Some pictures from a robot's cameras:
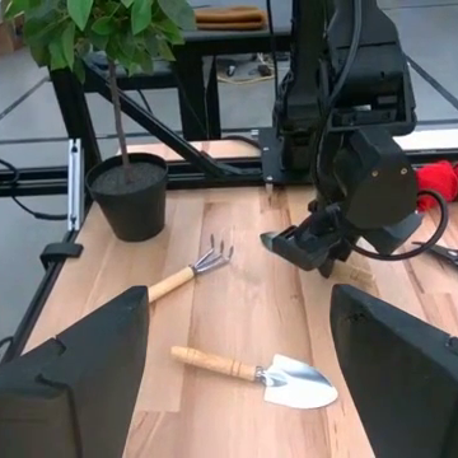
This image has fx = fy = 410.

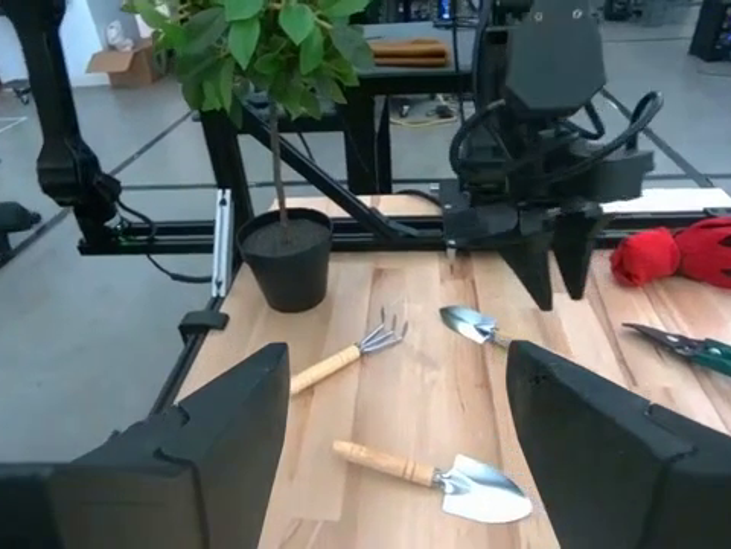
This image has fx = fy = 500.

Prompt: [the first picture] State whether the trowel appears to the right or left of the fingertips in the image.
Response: Right.

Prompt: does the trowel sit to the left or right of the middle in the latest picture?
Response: Right.

